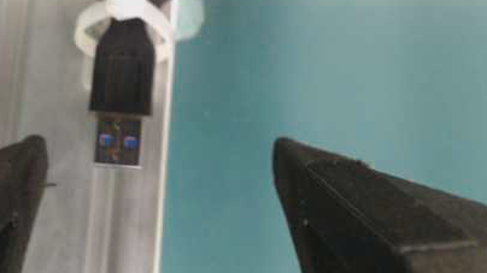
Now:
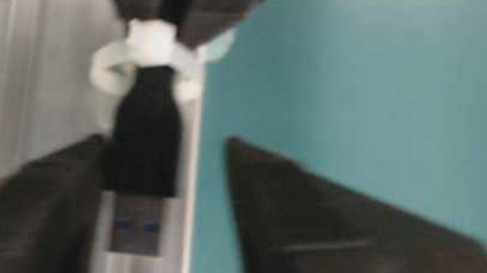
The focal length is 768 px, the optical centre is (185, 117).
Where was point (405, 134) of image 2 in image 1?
[357, 105]
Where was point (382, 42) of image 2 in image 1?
[336, 25]
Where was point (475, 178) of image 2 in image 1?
[419, 144]
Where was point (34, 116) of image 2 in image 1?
[25, 80]
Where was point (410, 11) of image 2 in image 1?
out of view
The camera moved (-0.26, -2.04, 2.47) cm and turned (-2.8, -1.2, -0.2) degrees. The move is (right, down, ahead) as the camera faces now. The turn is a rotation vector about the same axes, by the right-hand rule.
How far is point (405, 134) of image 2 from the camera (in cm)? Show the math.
Match in image 1: (357, 105)
Lens distortion: small
With the camera's turn undone = (357, 105) rotated by (2.8, 1.2, 0.2) degrees = (374, 68)
Disparity in y = 68 − 134 = -66 px
Pixels from centre = 68 − 117 = -49 px
Depth = (focal length × move down − pixels from centre × move ahead) / disparity = (768 × (-2.04) − (-49) × 2.47) / (-66) = (-1566.72 − (-121.03)) / (-66) = -1445.69 / (-66) = 21.9 cm
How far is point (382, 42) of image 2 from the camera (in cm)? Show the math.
Match in image 1: (336, 25)
Lens distortion: small
With the camera's turn undone = (336, 25) rotated by (2.8, 1.2, 0.2) degrees = (354, -13)
Disparity in y = -13 − 42 = -55 px
Pixels from centre = -13 − 117 = -130 px
Depth = (focal length × move down − pixels from centre × move ahead) / disparity = (768 × (-2.04) − (-130) × 2.47) / (-55) = (-1566.72 − (-321.1)) / (-55) = -1245.62 / (-55) = 22.6 cm
